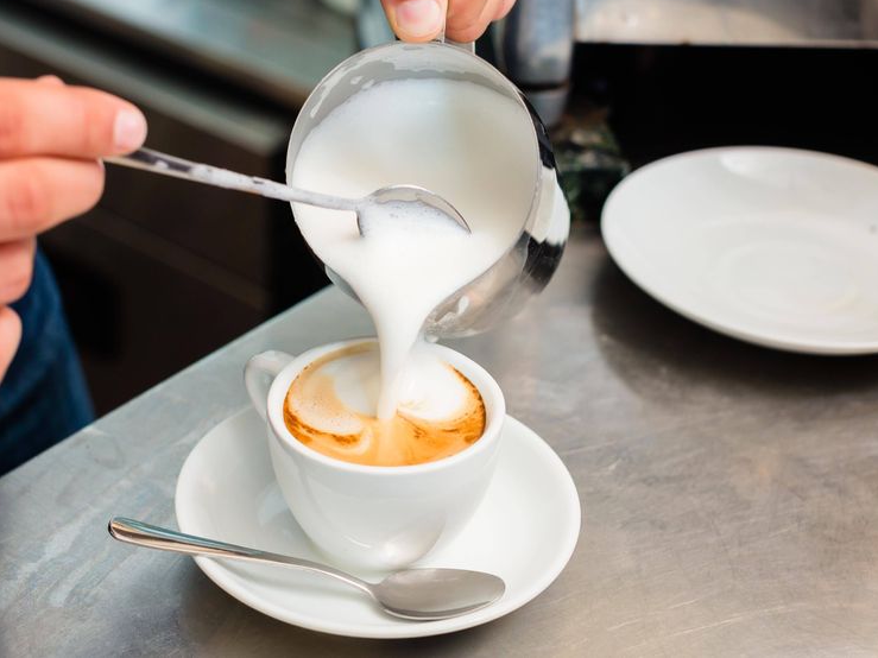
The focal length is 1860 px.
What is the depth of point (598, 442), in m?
0.791
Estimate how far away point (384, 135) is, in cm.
73.2
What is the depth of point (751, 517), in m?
0.747
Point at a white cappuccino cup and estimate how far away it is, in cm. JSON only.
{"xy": [371, 492], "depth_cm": 65.4}
